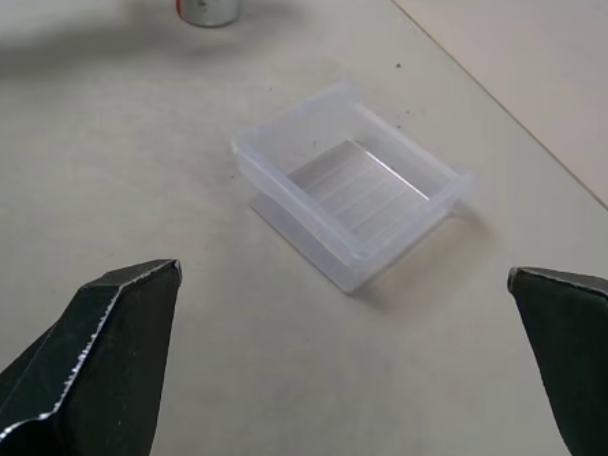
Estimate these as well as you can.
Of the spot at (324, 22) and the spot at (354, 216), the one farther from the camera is the spot at (324, 22).
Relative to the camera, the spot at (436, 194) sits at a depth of 32.4 cm.
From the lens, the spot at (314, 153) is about 34.3 cm away.
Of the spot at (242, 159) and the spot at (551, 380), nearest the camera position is the spot at (551, 380).
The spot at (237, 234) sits 29.9 cm from the camera.
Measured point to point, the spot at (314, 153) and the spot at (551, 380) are 26.5 cm apart.
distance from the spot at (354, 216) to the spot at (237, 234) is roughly 6.9 cm
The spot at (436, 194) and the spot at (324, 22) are 20.5 cm apart.
